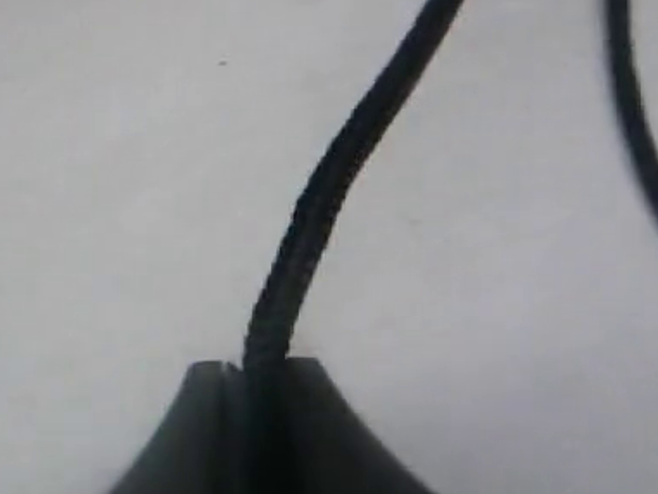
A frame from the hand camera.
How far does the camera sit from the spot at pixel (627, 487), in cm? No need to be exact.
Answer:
22
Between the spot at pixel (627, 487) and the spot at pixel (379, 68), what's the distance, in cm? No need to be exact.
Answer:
13
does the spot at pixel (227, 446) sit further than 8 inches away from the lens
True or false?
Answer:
false
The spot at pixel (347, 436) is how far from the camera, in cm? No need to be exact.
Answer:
9
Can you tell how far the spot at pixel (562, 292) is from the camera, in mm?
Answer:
239
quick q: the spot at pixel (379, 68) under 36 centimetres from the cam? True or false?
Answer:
true
